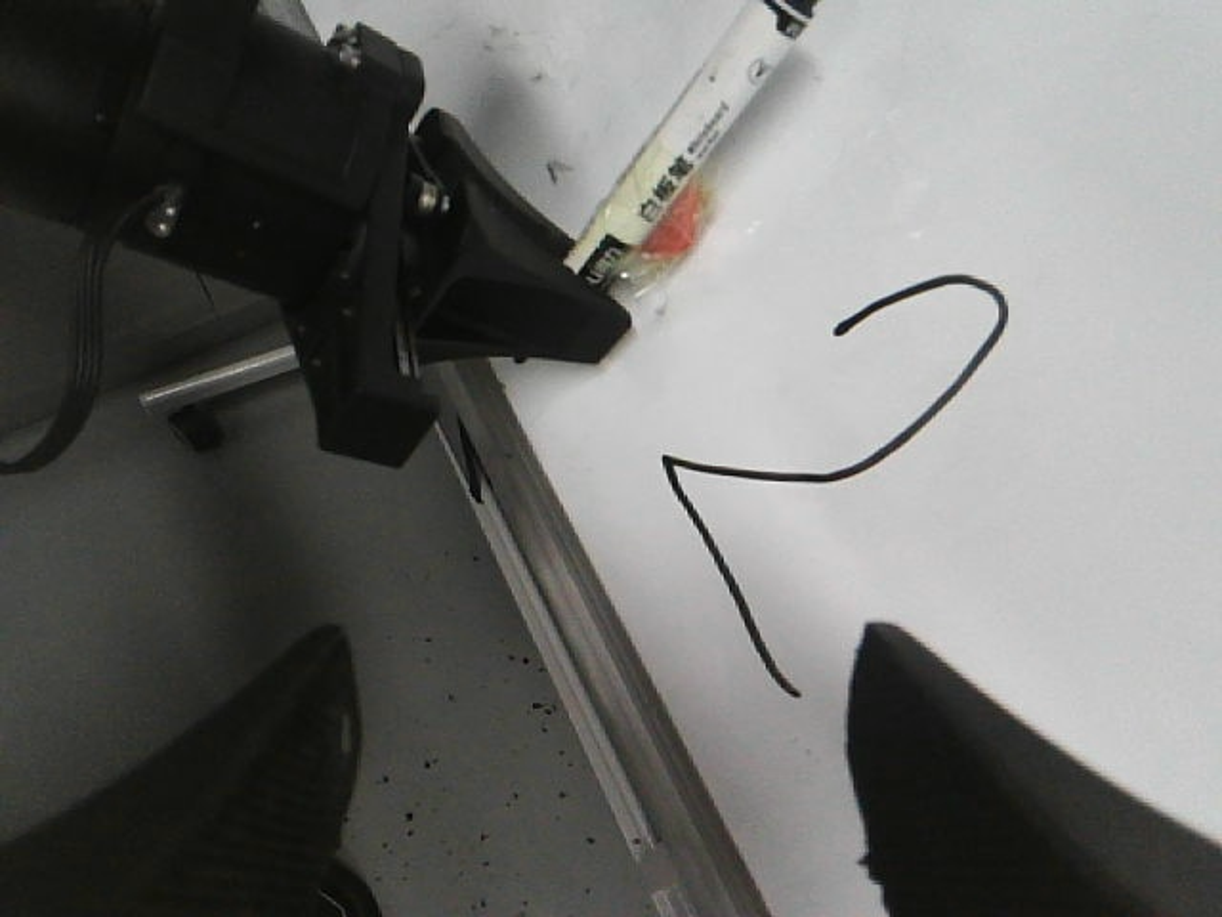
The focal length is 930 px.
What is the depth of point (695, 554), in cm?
27.0
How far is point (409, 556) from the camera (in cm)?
122.4
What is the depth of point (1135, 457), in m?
0.202
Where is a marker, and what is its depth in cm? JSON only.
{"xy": [778, 33], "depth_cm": 23.5}
